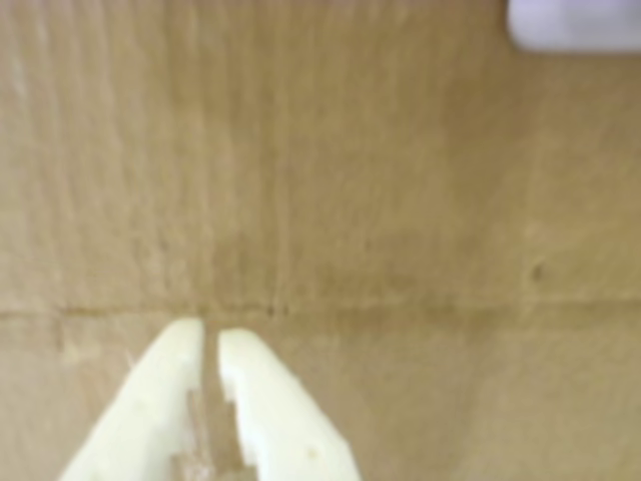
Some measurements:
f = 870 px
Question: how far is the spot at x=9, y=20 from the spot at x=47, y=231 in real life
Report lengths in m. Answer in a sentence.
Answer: The segment joining the spot at x=47, y=231 and the spot at x=9, y=20 has a length of 0.036m.

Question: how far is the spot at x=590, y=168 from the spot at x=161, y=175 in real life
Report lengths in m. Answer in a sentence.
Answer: The segment joining the spot at x=161, y=175 and the spot at x=590, y=168 has a length of 0.071m.

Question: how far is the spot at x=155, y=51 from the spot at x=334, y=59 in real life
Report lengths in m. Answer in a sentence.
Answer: The segment joining the spot at x=334, y=59 and the spot at x=155, y=51 has a length of 0.027m.

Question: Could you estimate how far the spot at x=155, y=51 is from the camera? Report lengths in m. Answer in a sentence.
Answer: The spot at x=155, y=51 appears at a camera distance of 0.127m.

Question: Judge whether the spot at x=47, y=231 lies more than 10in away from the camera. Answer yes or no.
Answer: No.

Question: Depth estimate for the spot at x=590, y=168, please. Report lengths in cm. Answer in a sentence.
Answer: The spot at x=590, y=168 lies at roughly 14.4cm from the camera.

